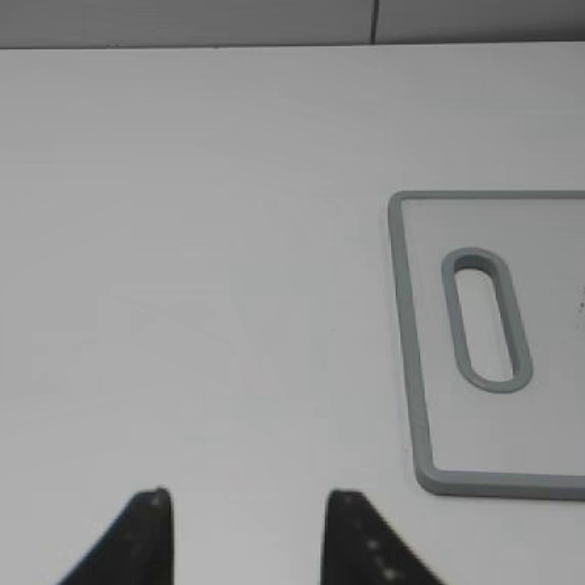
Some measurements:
Query: How far does the TCP still need to travel forward to reach the level of the board at (x=422, y=387)?
Result: about 27.1 cm
Query: Based on this wrist cam shot, is the board at (x=422, y=387) left of where the TCP is now? Write 1 for yes and 0 for no.
Result: 0
